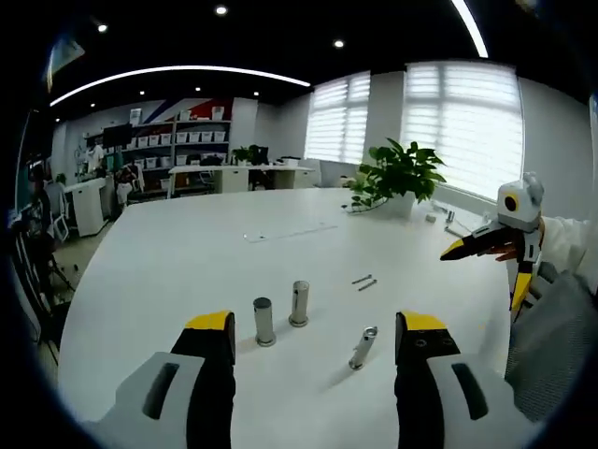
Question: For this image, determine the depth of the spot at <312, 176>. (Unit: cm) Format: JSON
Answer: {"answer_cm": 334.7}

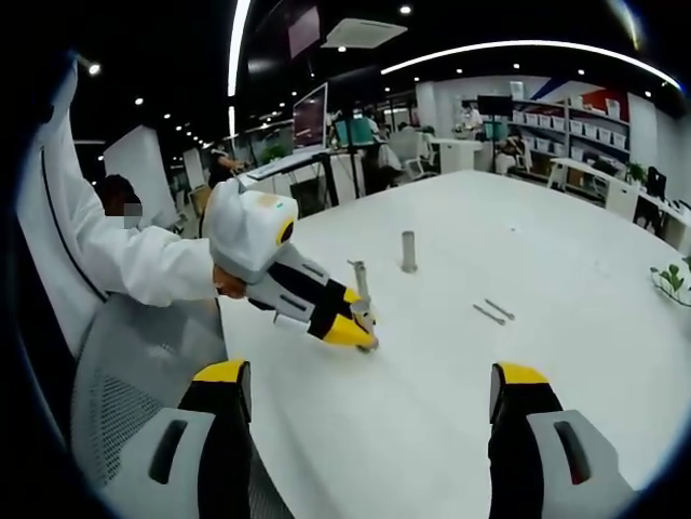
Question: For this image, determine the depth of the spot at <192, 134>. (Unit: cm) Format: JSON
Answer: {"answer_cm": 348.3}

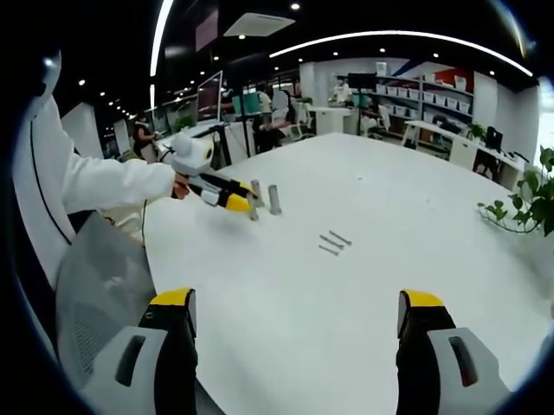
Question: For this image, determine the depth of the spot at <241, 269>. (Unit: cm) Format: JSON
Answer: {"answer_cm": 28.8}

